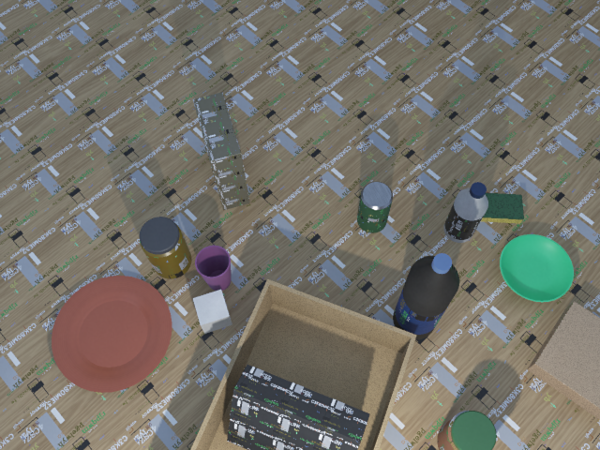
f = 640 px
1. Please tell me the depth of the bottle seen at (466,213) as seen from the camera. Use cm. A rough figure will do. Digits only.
128
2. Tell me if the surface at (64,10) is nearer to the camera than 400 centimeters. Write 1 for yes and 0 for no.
1
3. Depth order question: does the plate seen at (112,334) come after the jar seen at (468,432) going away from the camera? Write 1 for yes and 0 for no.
1
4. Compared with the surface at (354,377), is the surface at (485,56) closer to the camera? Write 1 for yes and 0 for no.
0
